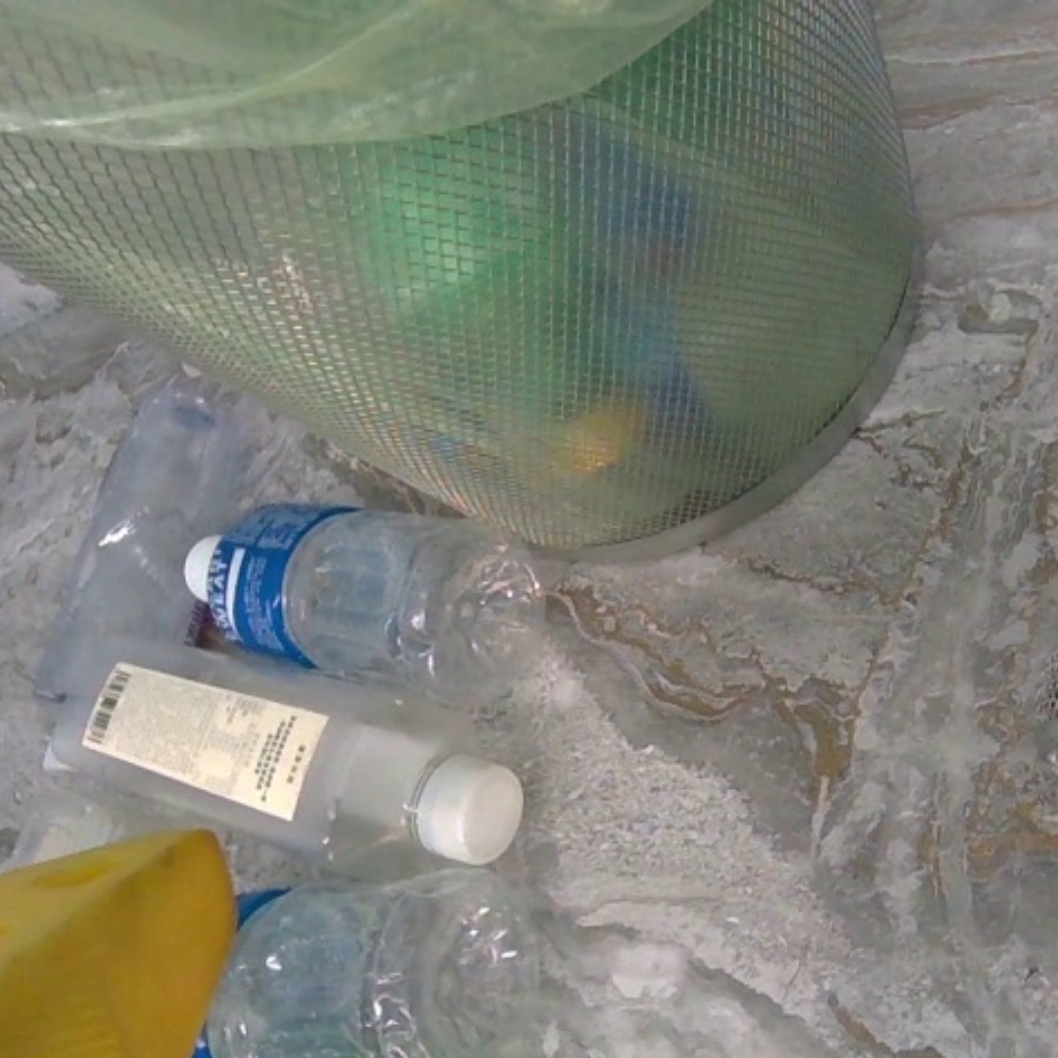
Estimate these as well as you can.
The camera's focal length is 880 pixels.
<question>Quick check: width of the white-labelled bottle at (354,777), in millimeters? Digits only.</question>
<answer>53</answer>
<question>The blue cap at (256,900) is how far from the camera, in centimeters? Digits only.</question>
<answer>26.9</answer>
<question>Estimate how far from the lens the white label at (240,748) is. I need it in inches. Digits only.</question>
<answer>11.2</answer>
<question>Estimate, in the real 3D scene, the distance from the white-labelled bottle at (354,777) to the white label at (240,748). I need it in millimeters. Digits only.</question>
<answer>50</answer>
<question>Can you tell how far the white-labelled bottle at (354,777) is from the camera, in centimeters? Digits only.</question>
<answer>26.4</answer>
